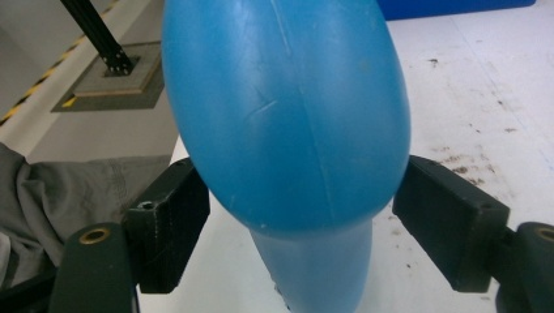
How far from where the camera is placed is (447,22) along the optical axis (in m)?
0.32

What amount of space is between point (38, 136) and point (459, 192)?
172.1 centimetres

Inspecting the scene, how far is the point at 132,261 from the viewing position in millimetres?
65

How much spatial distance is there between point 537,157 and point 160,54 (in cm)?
168.6

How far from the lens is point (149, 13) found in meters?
1.91

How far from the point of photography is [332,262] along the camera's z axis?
0.07m

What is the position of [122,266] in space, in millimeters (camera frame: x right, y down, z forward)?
(-30, 21, 54)

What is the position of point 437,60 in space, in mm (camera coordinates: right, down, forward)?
(163, -97, 287)

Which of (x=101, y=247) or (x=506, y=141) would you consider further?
(x=506, y=141)

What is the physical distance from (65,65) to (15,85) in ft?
0.94

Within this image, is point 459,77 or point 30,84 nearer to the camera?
point 459,77

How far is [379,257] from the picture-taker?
0.18 meters

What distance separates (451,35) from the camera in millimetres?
308

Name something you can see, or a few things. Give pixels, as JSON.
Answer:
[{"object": "bottle", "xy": [288, 118]}]

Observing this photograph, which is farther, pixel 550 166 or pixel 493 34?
pixel 493 34

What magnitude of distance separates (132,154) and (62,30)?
146.1 cm

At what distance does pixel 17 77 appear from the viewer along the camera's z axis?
1.67 m

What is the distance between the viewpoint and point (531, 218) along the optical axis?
181 millimetres
